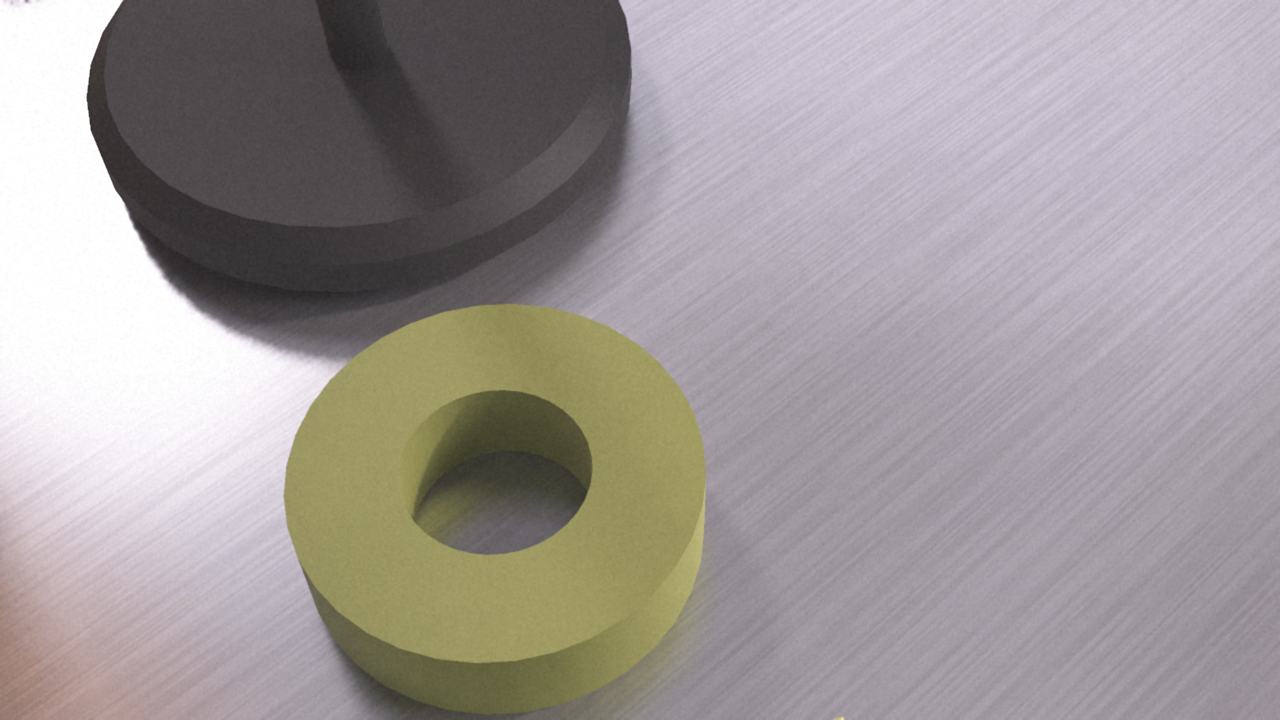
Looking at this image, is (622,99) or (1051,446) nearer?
(1051,446)

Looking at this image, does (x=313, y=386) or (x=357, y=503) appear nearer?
(x=357, y=503)

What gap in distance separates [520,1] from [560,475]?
0.107 m

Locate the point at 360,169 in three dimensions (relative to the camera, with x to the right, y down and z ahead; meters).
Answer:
(-0.053, -0.036, 0.304)

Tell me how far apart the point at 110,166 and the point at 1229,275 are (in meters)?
0.219

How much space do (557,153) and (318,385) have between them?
0.064 metres

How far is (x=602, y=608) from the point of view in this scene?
0.812ft

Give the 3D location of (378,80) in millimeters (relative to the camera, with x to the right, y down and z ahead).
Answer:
(-52, -56, 318)

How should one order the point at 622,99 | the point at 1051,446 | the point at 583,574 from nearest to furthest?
1. the point at 583,574
2. the point at 1051,446
3. the point at 622,99

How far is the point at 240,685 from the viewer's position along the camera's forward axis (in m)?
0.261

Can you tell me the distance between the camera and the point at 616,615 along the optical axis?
0.810ft

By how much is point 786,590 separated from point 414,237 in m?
0.095

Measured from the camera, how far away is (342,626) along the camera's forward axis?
0.252m

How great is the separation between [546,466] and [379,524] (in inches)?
1.53

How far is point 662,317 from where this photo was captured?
1.001 ft

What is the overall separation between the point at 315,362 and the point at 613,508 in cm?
7.4

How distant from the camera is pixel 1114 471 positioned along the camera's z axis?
284mm

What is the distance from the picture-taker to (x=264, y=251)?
11.72 inches

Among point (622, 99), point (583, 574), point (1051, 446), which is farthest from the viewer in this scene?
point (622, 99)

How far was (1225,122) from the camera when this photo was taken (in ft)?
1.095

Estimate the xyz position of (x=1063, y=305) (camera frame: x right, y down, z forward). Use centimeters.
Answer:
(8.1, -1.0, 30.6)

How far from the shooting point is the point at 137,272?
0.313m

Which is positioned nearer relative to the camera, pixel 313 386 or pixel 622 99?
pixel 313 386
